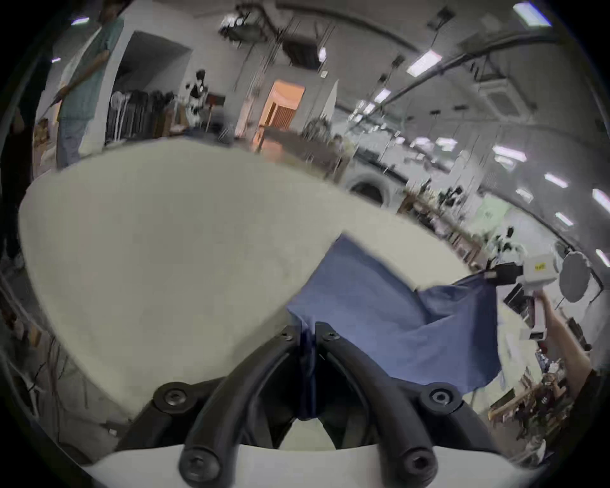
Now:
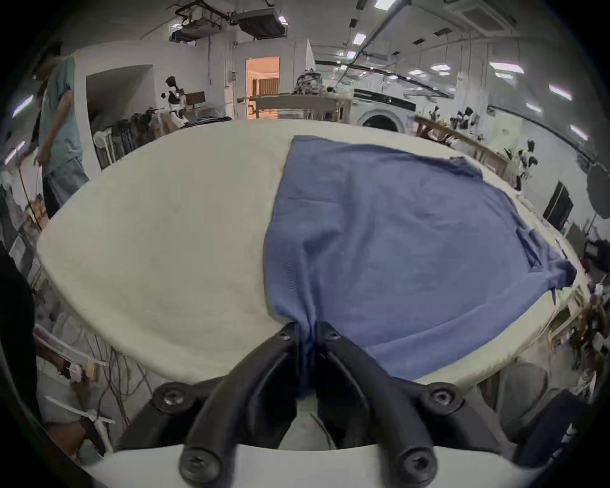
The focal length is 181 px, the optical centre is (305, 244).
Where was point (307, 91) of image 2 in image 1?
[313, 138]
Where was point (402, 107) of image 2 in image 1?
[395, 179]
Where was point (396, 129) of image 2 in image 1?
[382, 200]
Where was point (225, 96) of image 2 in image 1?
[241, 109]
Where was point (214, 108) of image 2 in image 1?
[228, 117]
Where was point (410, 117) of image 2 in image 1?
[399, 192]
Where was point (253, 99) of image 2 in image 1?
[263, 126]
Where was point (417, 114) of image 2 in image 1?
[407, 188]
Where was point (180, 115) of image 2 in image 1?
[195, 112]
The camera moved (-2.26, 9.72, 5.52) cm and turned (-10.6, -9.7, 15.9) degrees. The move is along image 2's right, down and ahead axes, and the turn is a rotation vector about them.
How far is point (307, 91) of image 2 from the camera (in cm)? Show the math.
In image 1: (313, 138)
Lens distortion: too large to triangulate
Depth by eye ≈ 127.3 cm
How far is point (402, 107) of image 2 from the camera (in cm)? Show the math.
In image 1: (395, 179)
Lens distortion: too large to triangulate
Depth by eye ≈ 111.0 cm
